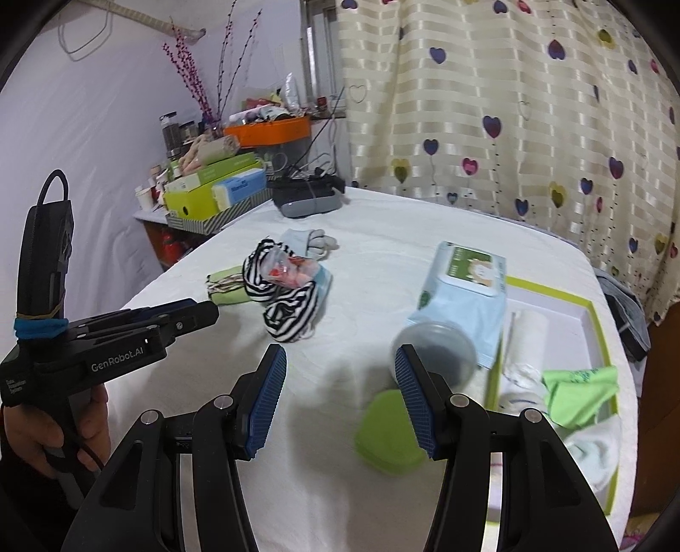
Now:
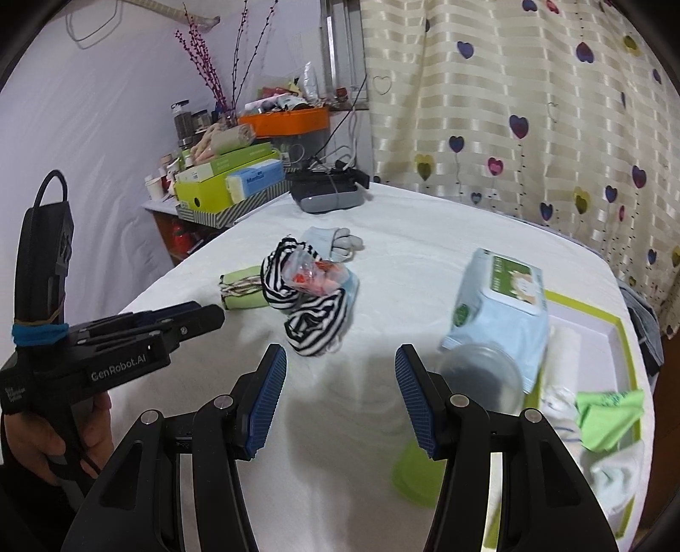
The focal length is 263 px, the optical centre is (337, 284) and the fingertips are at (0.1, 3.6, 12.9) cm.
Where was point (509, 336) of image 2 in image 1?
[466, 317]
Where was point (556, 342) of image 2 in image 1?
[520, 324]
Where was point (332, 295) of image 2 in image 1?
[305, 287]
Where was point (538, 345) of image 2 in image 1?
[496, 324]
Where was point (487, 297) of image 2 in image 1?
[443, 281]
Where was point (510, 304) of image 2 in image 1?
[466, 287]
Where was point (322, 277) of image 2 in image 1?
[295, 271]
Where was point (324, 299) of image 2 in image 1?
[298, 291]
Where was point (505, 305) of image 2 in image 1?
[461, 288]
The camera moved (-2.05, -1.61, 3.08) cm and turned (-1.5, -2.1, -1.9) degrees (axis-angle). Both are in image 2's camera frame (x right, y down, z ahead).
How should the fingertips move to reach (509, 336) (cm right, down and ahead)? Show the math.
Same point in image 1: (466, 317)
Lens distortion: too large to triangulate
Depth: about 18.1 cm
Right of the camera: about 14.2 cm
Down from the camera: about 4.3 cm
Offset = (right, down, depth) - fingertips = (14.2, 4.3, 18.1) - (0.1, 3.6, 12.9) = (14.1, 0.7, 5.2) cm
Between the fingers? no
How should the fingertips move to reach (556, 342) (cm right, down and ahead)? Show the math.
Same point in image 1: (520, 324)
Lens distortion: too large to triangulate
Depth: about 20.0 cm
Right of the camera: about 23.0 cm
Down from the camera: about 6.0 cm
Offset = (right, down, depth) - fingertips = (23.0, 6.0, 20.0) - (0.1, 3.6, 12.9) = (22.9, 2.4, 7.1) cm
Between the fingers? no
